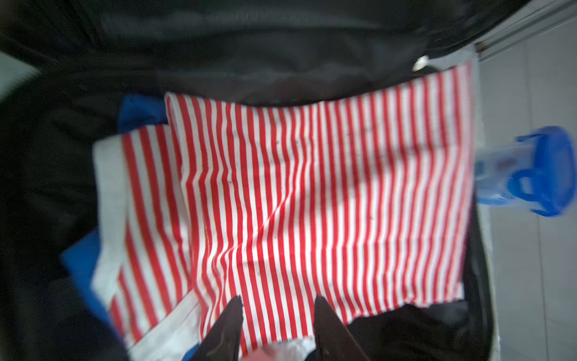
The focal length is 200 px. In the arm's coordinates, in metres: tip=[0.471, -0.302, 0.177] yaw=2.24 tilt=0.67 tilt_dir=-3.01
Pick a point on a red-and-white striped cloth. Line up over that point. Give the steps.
Red-and-white striped cloth: pixel (312, 193)
Going straight down, the gripper lands at: (243, 268)
Error right in the picture ≈ 0.057 m
Error up in the picture ≈ 0.056 m
Picture right, in the arm's axes = (cos(yaw), sin(yaw)) = (cos(2.24), sin(2.24)) = (-0.620, 0.784)
Picture up, in the arm's axes = (-sin(yaw), cos(yaw)) = (-0.784, -0.620)
Move = error right × picture right + error up × picture up = 0.057 × (-0.620, 0.784) + 0.056 × (-0.784, -0.620) = (-0.079, 0.010) m
Target = tip + move = (0.471, -0.302) + (-0.079, 0.010) = (0.392, -0.292) m
Distance to move = √((-0.079)² + 0.010²) = 0.080 m
Lined up before the move (within 0.02 m)? 0.080 ≥ 0.02, so no
